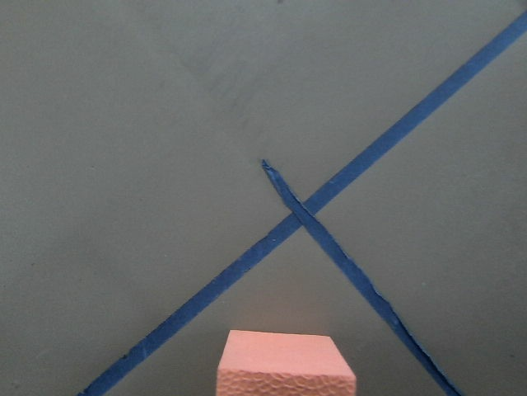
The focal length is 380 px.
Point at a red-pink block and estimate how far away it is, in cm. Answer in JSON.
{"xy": [262, 363], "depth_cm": 17.5}
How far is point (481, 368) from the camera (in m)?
0.22
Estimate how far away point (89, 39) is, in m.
0.24
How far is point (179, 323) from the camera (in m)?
0.22
